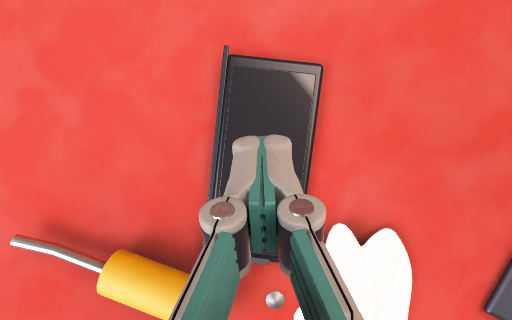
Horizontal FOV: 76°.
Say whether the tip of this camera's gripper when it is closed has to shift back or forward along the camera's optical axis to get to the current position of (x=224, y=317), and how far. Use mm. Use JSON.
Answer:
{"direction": "back", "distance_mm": 43}

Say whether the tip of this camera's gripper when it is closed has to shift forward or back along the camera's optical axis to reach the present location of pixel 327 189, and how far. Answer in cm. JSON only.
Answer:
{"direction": "forward", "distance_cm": 12.6}

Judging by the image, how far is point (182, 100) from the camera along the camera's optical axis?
0.262 m

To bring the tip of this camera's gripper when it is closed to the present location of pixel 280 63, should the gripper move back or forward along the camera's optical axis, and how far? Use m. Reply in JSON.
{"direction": "forward", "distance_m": 0.112}

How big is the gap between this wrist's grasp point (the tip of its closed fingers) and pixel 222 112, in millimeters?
129

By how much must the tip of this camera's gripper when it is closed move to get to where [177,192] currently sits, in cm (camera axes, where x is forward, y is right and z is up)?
(13.2, -6.7, -2.0)

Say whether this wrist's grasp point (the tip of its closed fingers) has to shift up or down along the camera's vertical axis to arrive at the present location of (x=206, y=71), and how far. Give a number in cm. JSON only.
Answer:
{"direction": "up", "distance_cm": 7.7}

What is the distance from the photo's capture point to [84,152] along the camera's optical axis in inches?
10.56

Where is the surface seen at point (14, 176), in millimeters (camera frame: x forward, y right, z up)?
(272, -201, -14)

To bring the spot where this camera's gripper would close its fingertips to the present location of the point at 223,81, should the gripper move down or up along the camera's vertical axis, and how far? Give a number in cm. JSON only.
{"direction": "up", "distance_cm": 6.7}

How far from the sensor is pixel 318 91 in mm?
250

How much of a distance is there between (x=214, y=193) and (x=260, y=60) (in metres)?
0.109

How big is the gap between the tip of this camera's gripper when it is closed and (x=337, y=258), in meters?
0.148

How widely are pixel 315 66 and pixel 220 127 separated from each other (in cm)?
8.6

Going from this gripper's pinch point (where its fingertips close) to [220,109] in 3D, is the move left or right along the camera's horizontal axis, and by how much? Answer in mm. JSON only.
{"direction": "left", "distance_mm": 30}

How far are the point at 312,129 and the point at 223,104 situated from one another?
0.234 feet

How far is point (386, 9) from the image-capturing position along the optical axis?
250mm

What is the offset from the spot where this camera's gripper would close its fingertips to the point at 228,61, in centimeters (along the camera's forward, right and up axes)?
(11.4, -2.4, 8.2)

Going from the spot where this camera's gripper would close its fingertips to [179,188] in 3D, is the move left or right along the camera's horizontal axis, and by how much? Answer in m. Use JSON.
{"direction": "left", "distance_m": 0.066}

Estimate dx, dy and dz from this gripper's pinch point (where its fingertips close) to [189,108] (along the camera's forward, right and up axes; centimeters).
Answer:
(12.6, -5.6, 4.8)
